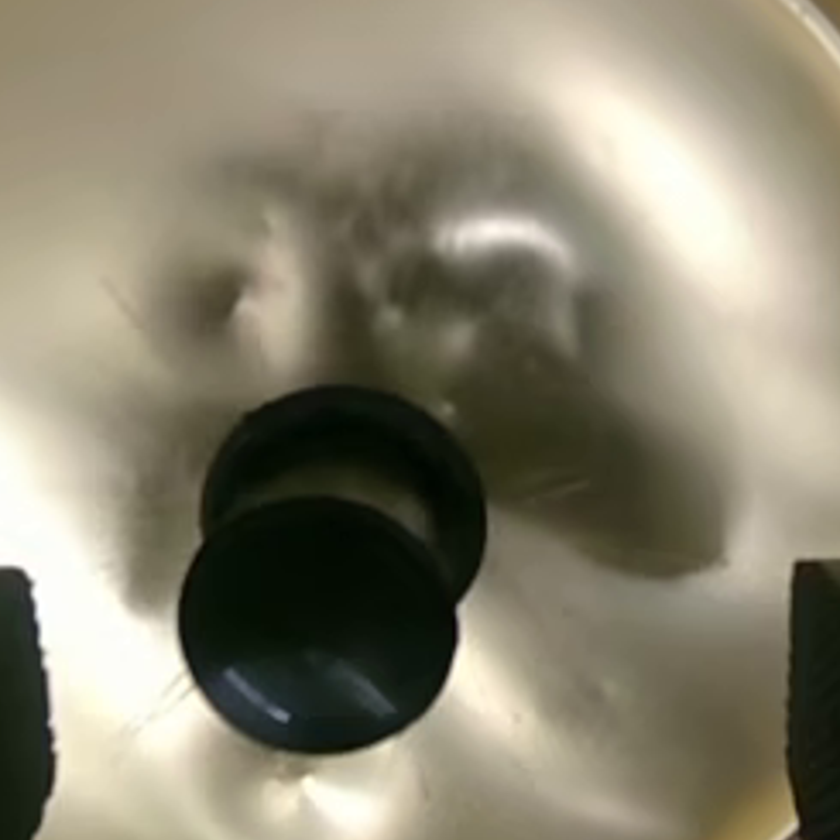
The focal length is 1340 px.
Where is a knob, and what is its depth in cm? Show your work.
Position in the image: (327, 612)
Edge pixels: (201, 543), (462, 600)
Size in the image = √((462 − 201)² + (600 − 543)²) = 267 px
True size ≈ 2.3 cm
Depth = focal length × true size / size in the image = 1340 × 2.3 / 267 = 11.5 cm
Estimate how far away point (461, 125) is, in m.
0.14
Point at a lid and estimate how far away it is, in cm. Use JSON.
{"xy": [464, 70], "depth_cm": 13.5}
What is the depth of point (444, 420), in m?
0.14
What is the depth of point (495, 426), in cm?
14.3
